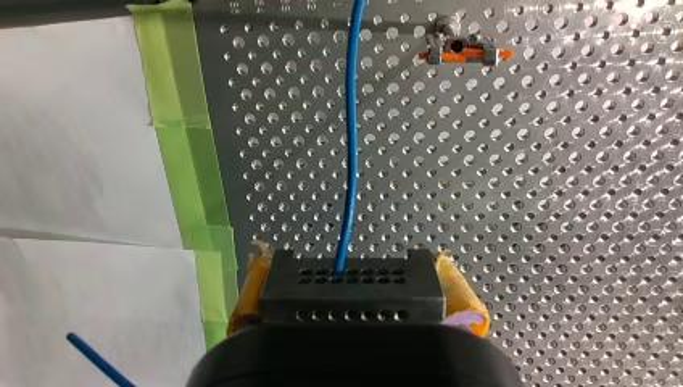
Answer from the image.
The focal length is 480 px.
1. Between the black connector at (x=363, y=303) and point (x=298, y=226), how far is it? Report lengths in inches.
approx. 12.9 inches
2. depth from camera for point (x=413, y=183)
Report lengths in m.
approx. 0.408 meters
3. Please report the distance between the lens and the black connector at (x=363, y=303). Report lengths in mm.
approx. 113 millimeters
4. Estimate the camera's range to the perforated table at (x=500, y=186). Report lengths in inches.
approx. 15.7 inches
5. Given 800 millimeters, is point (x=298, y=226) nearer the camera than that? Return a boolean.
true
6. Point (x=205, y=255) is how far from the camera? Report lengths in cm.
approx. 46.4 centimeters
